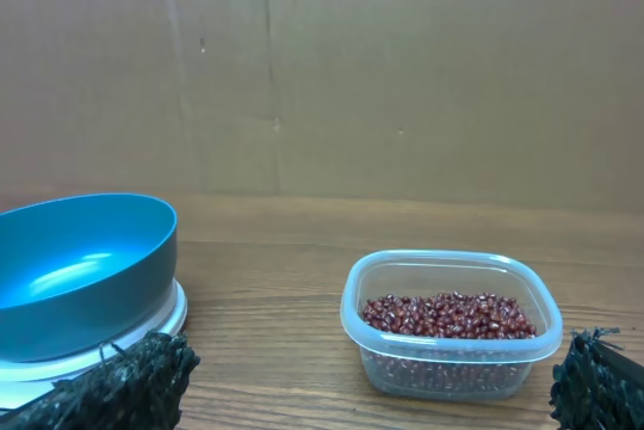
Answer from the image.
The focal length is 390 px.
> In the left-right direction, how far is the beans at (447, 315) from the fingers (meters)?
right 0.055
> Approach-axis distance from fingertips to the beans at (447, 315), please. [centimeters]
17.7
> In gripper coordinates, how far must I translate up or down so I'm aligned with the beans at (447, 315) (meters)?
down 0.133
